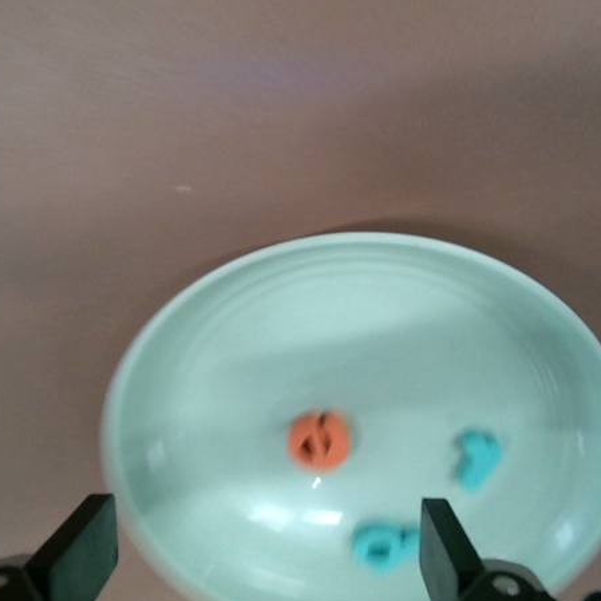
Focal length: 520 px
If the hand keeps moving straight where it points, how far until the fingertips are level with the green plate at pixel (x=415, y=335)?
About 3.8 cm along the axis.
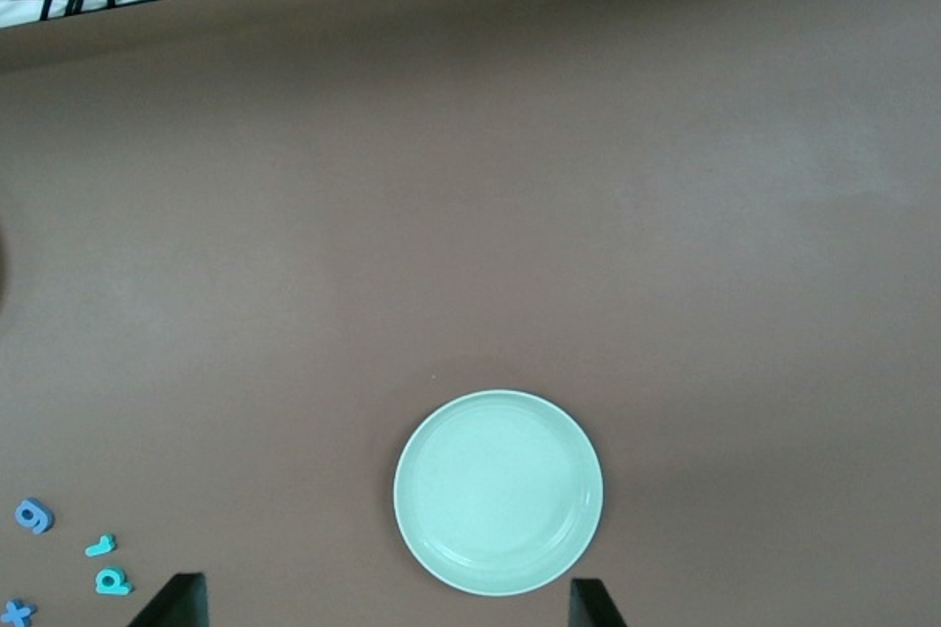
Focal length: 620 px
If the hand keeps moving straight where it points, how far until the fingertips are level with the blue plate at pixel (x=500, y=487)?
About 42.6 cm along the axis.
